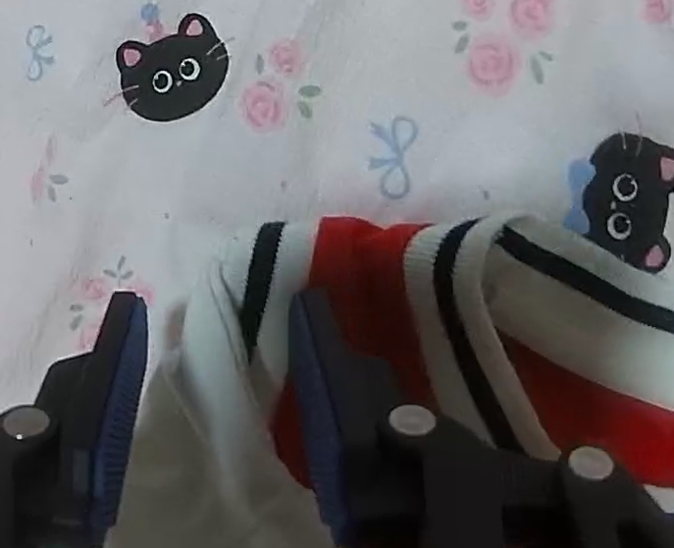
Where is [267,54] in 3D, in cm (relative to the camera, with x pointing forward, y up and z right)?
(13.7, 5.2, -1.6)

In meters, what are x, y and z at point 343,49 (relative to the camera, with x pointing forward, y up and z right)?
(0.132, 0.051, 0.003)

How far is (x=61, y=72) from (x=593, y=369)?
0.532 feet

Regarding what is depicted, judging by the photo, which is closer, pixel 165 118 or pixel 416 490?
pixel 416 490

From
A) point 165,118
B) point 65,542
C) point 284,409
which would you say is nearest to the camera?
point 65,542

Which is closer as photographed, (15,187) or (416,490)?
(416,490)

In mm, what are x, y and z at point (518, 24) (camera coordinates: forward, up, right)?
(123, 53, 43)

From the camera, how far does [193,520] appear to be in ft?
0.40

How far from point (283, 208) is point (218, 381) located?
4.2cm

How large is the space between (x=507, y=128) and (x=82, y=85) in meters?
0.12

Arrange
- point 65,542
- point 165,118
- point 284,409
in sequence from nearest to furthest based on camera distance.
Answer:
point 65,542 → point 284,409 → point 165,118

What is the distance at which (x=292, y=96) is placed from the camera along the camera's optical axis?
136mm

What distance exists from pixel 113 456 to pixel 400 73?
9.9cm

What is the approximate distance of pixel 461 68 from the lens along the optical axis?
5.03 inches

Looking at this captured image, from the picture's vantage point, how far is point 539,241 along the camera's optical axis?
0.12 meters

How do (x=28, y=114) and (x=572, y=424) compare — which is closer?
(x=572, y=424)

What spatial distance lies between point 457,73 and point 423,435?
3.24 inches

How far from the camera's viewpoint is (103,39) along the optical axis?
0.15 m

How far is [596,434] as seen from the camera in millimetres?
126

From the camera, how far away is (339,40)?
0.13 metres

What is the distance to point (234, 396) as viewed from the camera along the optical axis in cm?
12.2

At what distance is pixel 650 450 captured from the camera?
0.400ft
